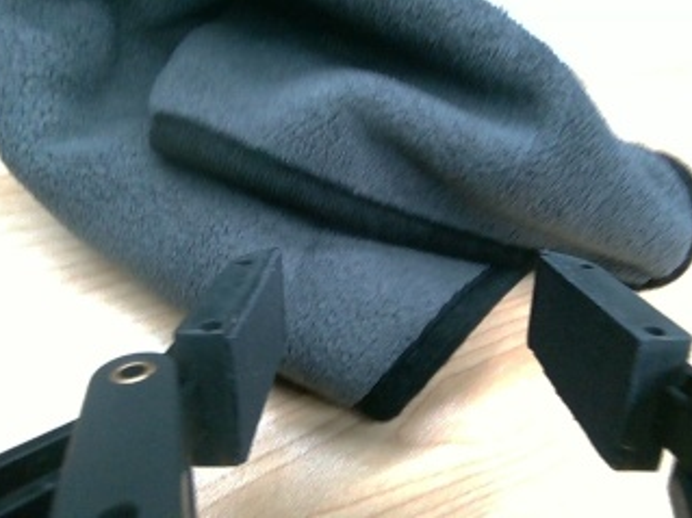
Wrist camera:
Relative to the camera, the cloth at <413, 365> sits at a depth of 13 cm.
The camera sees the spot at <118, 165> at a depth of 13 cm.
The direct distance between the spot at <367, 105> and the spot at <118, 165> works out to 7 cm.
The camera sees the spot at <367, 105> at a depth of 12 cm.
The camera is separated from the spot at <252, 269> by 9 cm.
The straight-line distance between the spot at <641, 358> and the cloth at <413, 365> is 7 cm.
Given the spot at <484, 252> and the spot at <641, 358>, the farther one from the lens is the spot at <484, 252>.
